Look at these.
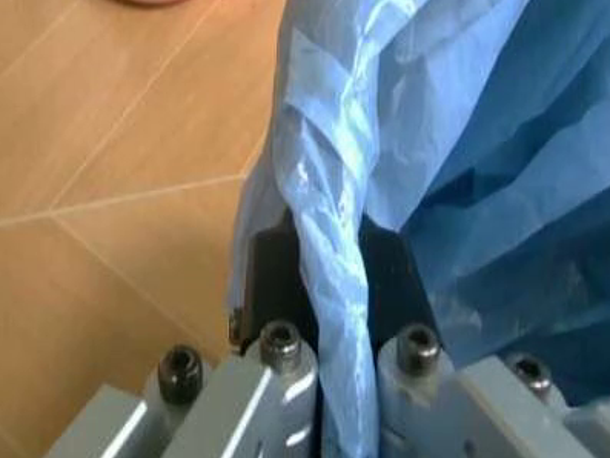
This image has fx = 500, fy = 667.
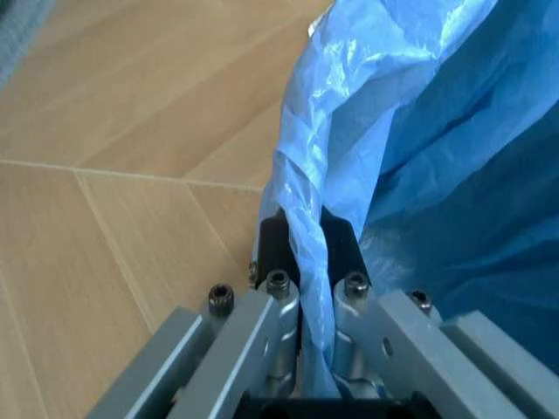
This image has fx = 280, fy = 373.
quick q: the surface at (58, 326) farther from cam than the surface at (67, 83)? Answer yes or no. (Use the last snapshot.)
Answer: no
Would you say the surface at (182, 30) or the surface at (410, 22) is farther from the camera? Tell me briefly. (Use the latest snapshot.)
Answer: That's the surface at (182, 30).
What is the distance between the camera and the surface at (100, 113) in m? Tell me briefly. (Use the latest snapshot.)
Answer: It's about 0.566 m away.
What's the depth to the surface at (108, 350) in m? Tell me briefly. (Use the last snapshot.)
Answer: It's about 0.405 m away.
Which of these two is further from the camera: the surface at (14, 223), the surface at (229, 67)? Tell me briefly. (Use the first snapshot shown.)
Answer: The surface at (229, 67) is more distant.
